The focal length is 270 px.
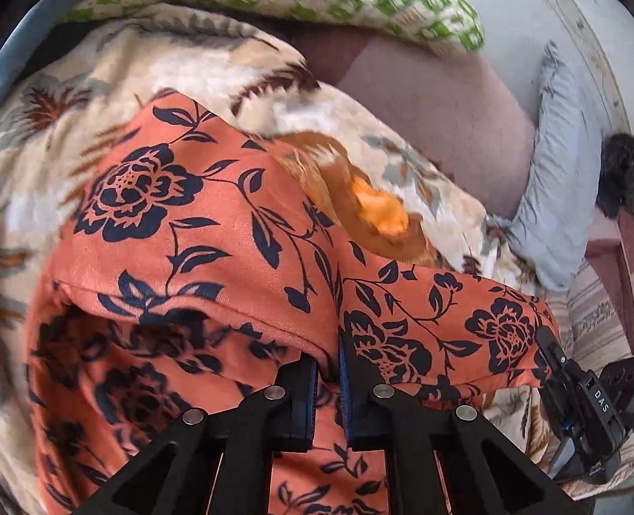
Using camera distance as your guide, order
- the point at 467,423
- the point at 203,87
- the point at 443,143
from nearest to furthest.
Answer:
the point at 467,423 < the point at 203,87 < the point at 443,143

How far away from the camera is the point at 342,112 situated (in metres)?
0.33

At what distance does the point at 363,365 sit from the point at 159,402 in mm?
129

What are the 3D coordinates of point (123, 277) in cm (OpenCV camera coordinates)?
(-7.9, 0.7, 9.0)

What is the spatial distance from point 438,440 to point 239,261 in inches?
3.62

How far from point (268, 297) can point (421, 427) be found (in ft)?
0.22

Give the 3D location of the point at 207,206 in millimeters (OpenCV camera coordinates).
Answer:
(-49, -23, 113)

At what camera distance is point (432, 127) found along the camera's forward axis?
402 mm

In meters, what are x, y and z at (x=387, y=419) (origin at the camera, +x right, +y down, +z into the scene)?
(0.020, 0.045, 0.064)

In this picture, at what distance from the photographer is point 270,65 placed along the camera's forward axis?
0.851ft

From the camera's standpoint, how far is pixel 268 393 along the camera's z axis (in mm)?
75

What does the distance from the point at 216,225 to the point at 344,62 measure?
385mm

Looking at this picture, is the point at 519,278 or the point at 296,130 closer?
the point at 296,130

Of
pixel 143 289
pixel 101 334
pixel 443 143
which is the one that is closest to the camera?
pixel 143 289

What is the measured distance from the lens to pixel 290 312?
9.7 centimetres

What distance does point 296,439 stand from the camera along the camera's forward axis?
0.06 meters

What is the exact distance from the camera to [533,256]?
0.43 meters

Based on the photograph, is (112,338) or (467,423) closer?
(467,423)

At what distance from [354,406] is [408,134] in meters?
0.45

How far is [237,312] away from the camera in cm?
8.9

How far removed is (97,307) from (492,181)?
2.000ft

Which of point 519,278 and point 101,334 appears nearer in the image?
point 101,334

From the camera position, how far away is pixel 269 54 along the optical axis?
0.25 meters
